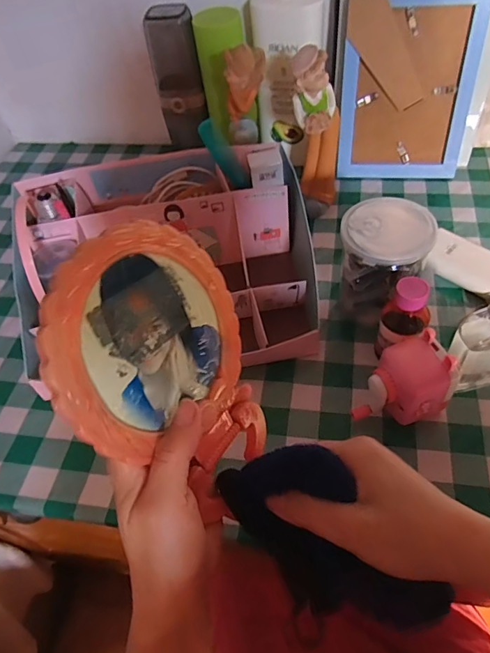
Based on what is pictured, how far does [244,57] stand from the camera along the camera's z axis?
0.51 metres

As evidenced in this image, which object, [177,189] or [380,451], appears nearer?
[380,451]

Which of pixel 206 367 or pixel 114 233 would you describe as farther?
pixel 206 367

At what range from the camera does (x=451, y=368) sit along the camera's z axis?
1.208 feet

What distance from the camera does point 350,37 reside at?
565 millimetres

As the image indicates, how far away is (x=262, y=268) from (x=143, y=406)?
0.37 meters

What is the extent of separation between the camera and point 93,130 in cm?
78.8

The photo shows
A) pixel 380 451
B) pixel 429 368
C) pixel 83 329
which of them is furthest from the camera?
pixel 429 368

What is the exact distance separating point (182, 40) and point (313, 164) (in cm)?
22.9

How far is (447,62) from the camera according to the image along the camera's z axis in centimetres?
56.3

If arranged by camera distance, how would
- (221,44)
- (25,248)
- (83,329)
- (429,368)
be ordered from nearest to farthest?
(83,329) < (429,368) < (25,248) < (221,44)

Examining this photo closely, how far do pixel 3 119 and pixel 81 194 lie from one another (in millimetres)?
386

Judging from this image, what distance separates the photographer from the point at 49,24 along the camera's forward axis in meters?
0.69

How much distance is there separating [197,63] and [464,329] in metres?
0.49

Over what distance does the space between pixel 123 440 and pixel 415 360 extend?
0.27m

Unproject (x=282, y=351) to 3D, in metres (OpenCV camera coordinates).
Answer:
(0.040, 0.028, 0.478)

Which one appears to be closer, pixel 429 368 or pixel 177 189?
pixel 429 368

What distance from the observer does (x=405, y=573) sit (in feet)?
0.74

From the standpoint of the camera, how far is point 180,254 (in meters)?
0.27

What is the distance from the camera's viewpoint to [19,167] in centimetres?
78.0

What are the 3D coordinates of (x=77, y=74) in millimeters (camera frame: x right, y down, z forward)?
(-262, -392, 733)

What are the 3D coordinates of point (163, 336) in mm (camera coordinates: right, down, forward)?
(-47, 6, 258)

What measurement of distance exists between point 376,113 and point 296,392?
1.324 feet
